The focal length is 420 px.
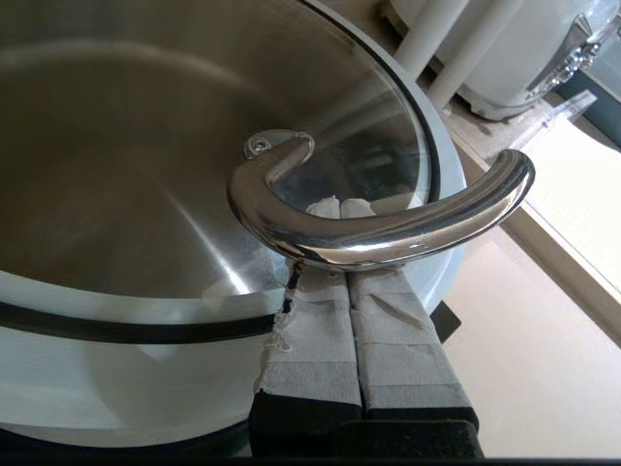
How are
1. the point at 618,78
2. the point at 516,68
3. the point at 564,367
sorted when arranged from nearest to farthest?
the point at 564,367 < the point at 516,68 < the point at 618,78

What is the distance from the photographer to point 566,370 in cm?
39.2

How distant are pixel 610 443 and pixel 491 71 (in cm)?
42.7

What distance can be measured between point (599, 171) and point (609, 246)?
16.9 cm

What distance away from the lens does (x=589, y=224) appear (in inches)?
21.80

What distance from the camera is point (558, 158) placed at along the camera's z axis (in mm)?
635

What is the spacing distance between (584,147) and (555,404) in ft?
1.59

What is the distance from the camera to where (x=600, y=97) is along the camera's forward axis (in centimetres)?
72.2

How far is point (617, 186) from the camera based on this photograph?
639 mm

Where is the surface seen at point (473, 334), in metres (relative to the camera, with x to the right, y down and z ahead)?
(0.152, 0.094, 0.389)

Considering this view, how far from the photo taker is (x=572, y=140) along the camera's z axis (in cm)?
68.9

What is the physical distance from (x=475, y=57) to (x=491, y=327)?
31.8 centimetres

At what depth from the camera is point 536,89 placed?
58.5 centimetres

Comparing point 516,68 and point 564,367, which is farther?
point 516,68

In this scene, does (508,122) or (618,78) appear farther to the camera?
(618,78)

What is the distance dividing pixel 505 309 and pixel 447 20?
27.7 centimetres

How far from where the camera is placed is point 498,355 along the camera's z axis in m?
0.38

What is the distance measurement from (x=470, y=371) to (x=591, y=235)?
0.31m

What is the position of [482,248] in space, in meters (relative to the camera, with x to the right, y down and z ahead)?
(0.186, 0.017, 0.454)

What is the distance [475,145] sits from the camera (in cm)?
55.0

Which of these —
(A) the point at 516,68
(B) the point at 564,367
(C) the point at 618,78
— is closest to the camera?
(B) the point at 564,367

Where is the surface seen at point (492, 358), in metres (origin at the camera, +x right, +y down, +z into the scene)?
(0.165, 0.114, 0.379)
